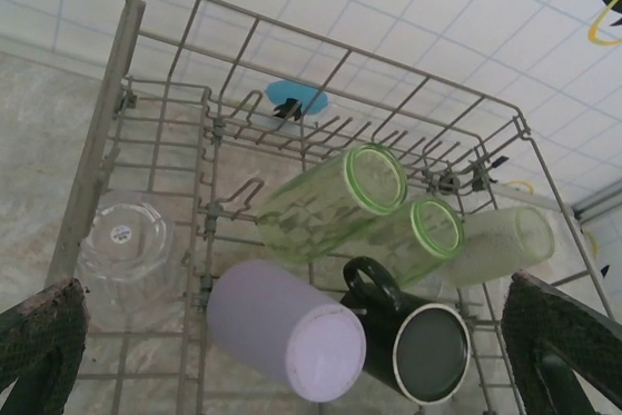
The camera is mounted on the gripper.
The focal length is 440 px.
In the image, does the gripper appear to the left of the black mug seen at x=416, y=336? True or false?
Answer: true
Someone wants to drag the black mug seen at x=416, y=336 to the dish rack seen at x=184, y=122. Do they drag it right or left in the picture?
Answer: left
The direction from the black mug seen at x=416, y=336 to the dish rack seen at x=184, y=122 in the image: down or up?
Answer: up
Which way, closer to the camera or farther from it, must the dish rack seen at x=184, y=122 be carried to arrive at the black mug seen at x=416, y=336?
Answer: closer
